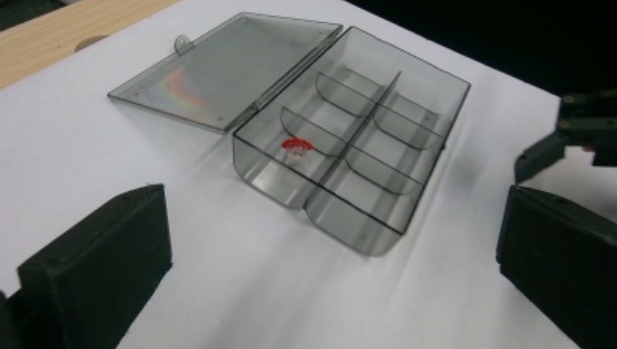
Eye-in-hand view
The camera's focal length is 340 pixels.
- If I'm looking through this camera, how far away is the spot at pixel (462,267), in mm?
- The depth is 243 mm.
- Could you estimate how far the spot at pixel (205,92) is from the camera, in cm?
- Looks like 27.1 cm.
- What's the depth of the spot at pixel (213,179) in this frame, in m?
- Roughly 0.245 m from the viewpoint.
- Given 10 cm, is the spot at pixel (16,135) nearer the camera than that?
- No.
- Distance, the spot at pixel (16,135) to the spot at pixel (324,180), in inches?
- I'd say 8.7 in.
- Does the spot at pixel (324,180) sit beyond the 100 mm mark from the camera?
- Yes.
